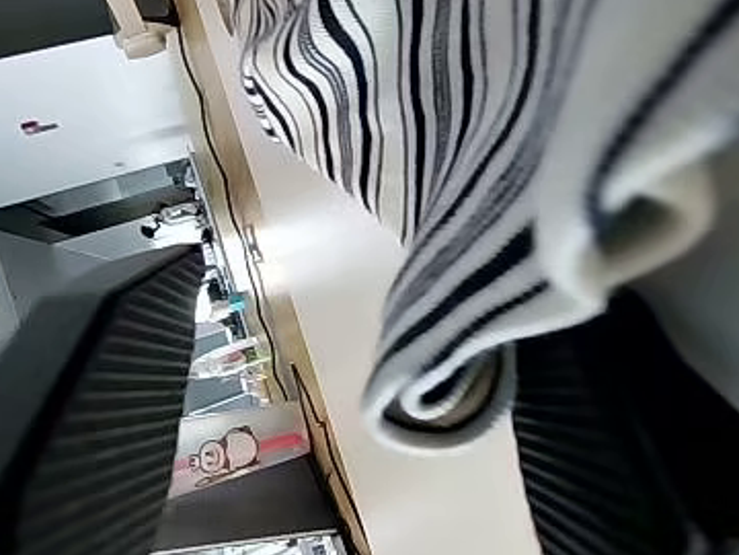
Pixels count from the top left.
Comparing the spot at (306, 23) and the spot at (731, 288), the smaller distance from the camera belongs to the spot at (731, 288).
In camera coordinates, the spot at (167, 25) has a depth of 67 cm.
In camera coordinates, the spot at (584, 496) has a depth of 7 cm.
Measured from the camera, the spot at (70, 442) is 7 cm away.
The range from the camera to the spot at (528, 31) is 6 cm.
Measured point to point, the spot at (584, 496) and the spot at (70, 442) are 5 cm apart.
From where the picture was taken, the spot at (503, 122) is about 7 cm away.
